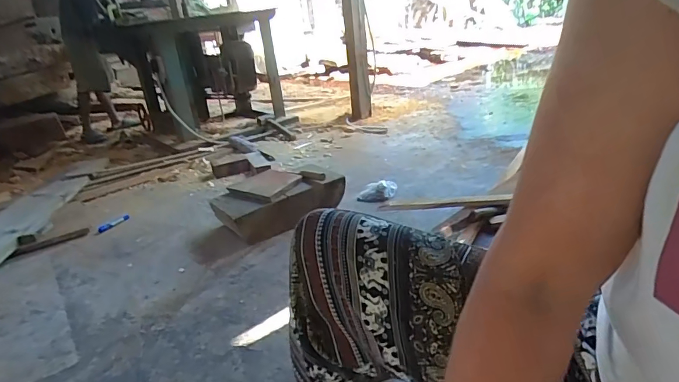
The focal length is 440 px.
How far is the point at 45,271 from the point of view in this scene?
4.967ft

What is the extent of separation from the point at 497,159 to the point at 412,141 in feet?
1.77

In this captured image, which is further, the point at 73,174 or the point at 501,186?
the point at 73,174

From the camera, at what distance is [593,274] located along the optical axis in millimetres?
253

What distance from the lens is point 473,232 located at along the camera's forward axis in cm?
137.7

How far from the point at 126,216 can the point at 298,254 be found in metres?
1.56

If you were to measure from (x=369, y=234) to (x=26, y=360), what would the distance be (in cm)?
108.0

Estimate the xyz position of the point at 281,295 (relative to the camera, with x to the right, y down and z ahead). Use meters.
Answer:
(-0.157, 0.282, 1.180)

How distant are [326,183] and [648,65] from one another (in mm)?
1438

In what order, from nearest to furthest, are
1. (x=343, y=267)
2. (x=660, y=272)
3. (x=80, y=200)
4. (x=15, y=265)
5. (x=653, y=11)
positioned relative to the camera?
(x=653, y=11)
(x=660, y=272)
(x=343, y=267)
(x=15, y=265)
(x=80, y=200)

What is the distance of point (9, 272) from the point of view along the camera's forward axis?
152.7 cm

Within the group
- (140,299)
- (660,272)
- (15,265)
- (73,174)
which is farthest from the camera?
(73,174)

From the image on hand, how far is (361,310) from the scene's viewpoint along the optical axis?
469 millimetres

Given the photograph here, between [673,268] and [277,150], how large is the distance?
234.0cm

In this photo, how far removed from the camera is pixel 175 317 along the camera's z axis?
3.860 ft

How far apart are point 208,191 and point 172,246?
0.50m

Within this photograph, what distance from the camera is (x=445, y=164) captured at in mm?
2059

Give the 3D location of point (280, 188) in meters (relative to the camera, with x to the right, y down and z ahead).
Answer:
(-0.210, -0.009, 1.561)

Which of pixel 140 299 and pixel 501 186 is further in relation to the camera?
pixel 501 186

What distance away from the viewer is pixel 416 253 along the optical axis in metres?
0.46

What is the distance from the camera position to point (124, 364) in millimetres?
1030

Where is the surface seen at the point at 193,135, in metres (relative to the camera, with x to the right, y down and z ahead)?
(-0.905, -0.347, 2.711)
